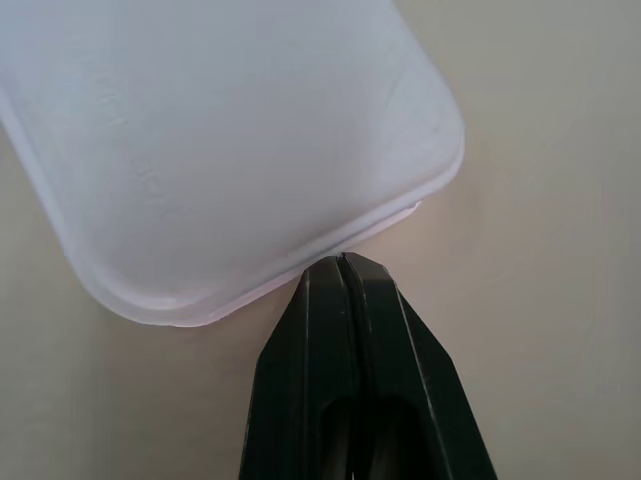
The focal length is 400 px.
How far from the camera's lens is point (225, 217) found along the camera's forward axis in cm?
8.5

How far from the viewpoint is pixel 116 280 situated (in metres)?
0.08

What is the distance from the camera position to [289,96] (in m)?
0.10

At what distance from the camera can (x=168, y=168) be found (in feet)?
0.28

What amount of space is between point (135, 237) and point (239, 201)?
0.02 m

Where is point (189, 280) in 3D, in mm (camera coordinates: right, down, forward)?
(-26, 8, 81)

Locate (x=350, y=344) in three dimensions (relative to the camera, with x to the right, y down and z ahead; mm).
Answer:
(5, 16, 62)

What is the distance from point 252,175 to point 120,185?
1.12 inches

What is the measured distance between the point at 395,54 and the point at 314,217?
0.164ft

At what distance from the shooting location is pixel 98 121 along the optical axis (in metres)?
0.09

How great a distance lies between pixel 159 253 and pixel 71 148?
1.24 inches

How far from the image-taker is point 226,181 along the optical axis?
0.09 metres

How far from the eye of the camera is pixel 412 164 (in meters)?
0.09

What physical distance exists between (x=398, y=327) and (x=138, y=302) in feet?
0.17

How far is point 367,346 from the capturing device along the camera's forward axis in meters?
0.06

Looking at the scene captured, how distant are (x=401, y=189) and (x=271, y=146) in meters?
0.03

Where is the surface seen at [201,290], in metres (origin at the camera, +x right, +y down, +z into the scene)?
(-0.023, 0.011, 0.081)

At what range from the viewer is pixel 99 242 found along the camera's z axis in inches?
3.20
